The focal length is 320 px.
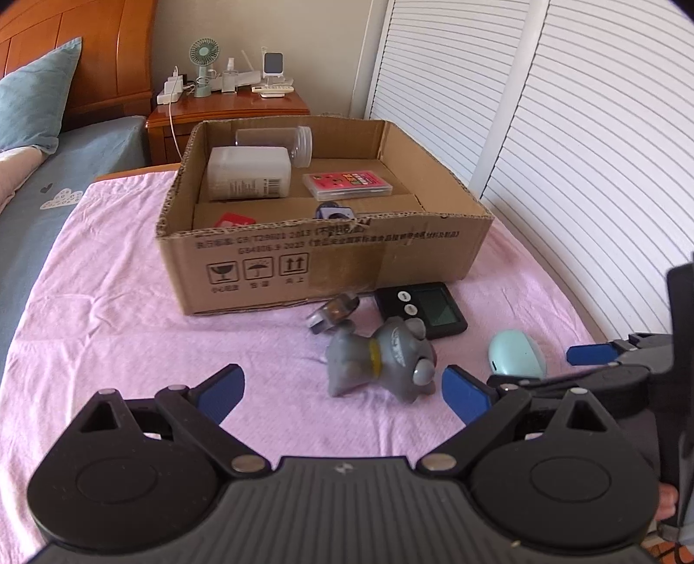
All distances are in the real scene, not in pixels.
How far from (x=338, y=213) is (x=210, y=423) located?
0.189 metres

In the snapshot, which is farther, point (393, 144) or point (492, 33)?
point (492, 33)

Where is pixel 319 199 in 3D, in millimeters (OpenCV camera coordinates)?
(-28, -84, 320)

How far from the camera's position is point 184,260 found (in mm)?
184

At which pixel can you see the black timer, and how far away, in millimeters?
[423,307], 258 millimeters

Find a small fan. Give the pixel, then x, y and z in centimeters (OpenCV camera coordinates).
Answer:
[203,64], at (-45.4, -70.0, 79.0)

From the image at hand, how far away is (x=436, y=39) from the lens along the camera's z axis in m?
0.730

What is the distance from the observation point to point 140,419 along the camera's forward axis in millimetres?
76

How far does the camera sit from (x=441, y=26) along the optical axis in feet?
2.263

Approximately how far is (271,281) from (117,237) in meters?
0.197

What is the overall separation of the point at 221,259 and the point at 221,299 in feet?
0.127

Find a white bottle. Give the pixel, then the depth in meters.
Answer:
(247,173), 0.291 meters

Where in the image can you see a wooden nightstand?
[234,112]

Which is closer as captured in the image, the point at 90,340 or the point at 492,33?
the point at 90,340

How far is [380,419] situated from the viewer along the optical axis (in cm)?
19.3

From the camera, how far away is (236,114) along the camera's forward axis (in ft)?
2.529

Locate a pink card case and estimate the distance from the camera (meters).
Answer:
[347,184], 0.335 meters

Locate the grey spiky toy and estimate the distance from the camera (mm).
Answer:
(382, 362), 188 mm

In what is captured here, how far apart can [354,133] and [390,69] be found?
2.825ft

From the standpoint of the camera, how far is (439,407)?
0.668ft

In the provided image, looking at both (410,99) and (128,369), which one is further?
(410,99)

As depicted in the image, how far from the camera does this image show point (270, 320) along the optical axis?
0.234 metres

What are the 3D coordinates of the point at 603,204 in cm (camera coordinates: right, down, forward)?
(41.2, -12.8, 38.8)
